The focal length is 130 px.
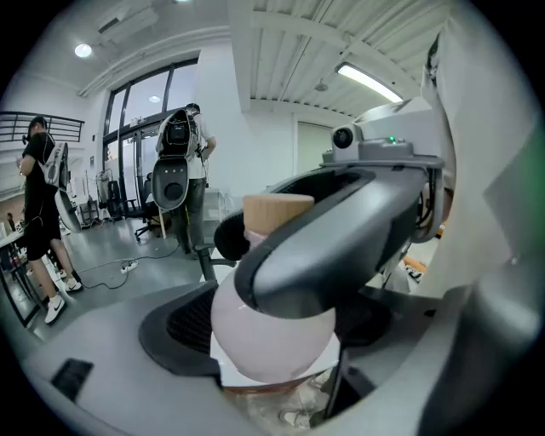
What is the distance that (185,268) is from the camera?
3.964ft

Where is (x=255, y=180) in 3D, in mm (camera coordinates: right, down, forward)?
(-383, -848, 2909)

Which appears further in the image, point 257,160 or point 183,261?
point 257,160

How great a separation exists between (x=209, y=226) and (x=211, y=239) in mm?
682

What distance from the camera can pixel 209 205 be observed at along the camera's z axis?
2.043m

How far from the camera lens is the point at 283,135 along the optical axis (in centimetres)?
269.7

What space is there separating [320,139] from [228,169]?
8.160ft

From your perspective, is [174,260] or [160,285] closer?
[160,285]

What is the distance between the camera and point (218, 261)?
0.392m

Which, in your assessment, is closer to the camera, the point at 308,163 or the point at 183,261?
the point at 183,261

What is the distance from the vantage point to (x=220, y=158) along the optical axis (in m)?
2.611

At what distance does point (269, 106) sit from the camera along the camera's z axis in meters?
2.397

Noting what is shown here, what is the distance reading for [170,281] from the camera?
987mm

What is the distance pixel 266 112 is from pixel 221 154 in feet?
4.646

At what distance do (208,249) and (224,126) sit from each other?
10.018 feet

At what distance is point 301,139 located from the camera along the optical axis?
9.510ft

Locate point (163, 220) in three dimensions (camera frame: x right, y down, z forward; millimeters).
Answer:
(-2159, 54, 2146)
